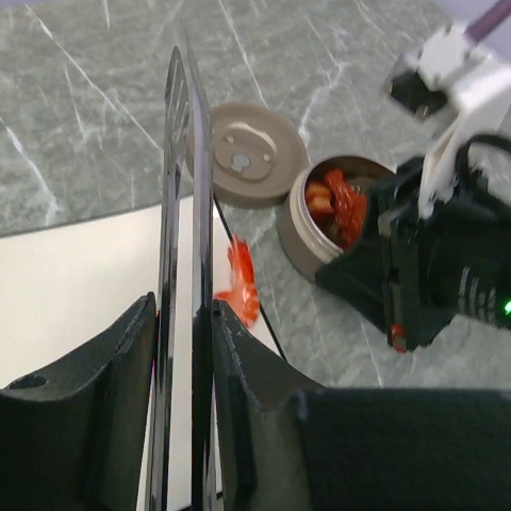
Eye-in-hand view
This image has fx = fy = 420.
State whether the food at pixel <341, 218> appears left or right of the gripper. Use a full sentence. To reach the food at pixel <341, 218>, the hand has to go right.
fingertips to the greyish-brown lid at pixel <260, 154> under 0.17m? nope
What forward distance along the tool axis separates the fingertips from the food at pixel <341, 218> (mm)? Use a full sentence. In the gripper's forward direction, the gap from the tips to the food at pixel <341, 218> measures 165mm.
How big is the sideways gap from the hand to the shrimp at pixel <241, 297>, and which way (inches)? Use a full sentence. The left-right offset of the shrimp at pixel <241, 297> with respect to the end effector is 1.4in right.
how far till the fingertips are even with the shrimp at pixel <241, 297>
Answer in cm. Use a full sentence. The approach depth from the fingertips to the shrimp at pixel <241, 297> is about 9.4cm.
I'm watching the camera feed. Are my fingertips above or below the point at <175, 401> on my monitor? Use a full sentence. In the picture, the fingertips are above the point at <175, 401>.
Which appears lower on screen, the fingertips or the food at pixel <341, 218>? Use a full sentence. In the photo, the fingertips appear lower than the food at pixel <341, 218>.
